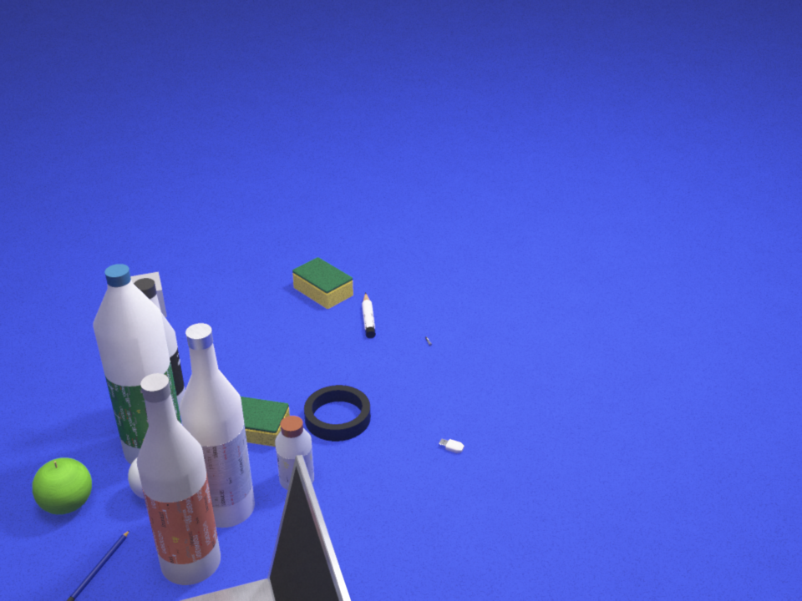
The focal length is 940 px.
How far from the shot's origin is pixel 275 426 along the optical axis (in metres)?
1.365

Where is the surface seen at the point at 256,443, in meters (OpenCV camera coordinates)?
(-0.213, 0.210, 1.380)

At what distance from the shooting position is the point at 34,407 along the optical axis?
4.755 feet

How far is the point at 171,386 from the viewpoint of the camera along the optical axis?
1.304 m

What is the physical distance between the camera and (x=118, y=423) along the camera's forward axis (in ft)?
4.306

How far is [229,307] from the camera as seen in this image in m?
1.662

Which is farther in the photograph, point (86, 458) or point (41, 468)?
point (86, 458)

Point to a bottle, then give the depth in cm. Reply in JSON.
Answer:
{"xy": [291, 446], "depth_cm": 126.4}

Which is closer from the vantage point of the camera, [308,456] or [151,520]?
[151,520]

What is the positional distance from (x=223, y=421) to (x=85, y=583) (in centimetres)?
27.1

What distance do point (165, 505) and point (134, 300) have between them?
0.900ft

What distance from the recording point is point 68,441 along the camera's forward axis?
4.554 ft

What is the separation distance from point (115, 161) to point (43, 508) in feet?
3.502

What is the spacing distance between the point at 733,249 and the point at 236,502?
1.096m

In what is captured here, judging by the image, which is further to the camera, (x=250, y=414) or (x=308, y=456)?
(x=250, y=414)

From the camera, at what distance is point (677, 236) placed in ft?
6.078

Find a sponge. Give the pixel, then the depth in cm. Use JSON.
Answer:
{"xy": [322, 282], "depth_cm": 165.4}

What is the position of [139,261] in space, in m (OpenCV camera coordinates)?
(-0.495, -0.074, 1.784)

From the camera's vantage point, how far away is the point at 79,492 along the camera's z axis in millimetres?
1248
